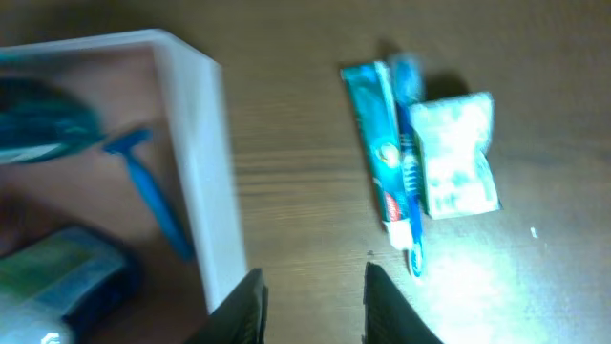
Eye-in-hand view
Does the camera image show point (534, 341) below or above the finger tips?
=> below
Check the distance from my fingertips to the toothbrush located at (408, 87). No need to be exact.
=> 0.18m
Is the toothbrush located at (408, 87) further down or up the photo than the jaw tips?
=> up
